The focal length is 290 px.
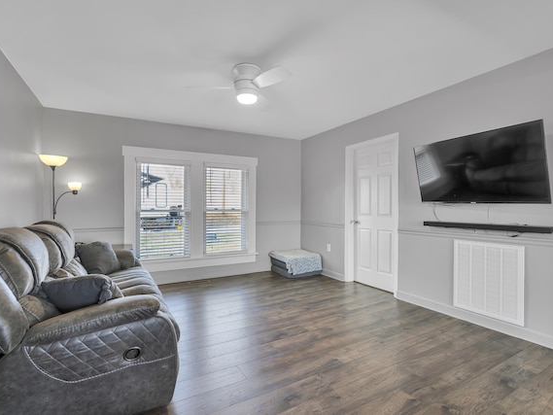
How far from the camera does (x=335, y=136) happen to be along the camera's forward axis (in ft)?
15.8

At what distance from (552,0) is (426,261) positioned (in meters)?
2.51

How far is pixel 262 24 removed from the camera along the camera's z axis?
2.07 meters

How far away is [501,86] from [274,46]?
2.22 metres

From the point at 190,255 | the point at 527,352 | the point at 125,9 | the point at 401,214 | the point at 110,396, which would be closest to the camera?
the point at 110,396

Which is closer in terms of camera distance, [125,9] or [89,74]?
[125,9]

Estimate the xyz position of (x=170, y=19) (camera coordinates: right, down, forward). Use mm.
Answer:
(-737, -1301, 2001)

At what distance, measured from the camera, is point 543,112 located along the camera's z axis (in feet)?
8.46

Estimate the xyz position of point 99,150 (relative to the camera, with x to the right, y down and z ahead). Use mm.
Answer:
(-2471, -798, 3991)

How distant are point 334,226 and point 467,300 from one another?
2.17 m

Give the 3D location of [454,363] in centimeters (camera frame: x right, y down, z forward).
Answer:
(136, 119, 227)

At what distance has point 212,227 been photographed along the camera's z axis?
4.78m

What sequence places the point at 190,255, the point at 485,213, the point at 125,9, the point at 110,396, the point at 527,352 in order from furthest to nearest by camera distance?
the point at 190,255
the point at 485,213
the point at 527,352
the point at 125,9
the point at 110,396

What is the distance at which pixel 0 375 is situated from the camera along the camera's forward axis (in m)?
1.28

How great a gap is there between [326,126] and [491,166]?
8.14 feet

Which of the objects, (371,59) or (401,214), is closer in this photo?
(371,59)

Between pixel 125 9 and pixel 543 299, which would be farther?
pixel 543 299

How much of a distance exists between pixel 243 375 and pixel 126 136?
11.9 feet

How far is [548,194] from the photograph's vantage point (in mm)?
2434

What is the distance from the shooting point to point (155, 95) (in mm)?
3333

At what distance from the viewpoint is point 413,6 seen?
6.30ft

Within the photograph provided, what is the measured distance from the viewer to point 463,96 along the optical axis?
3116 millimetres

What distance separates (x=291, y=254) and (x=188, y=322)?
2428mm
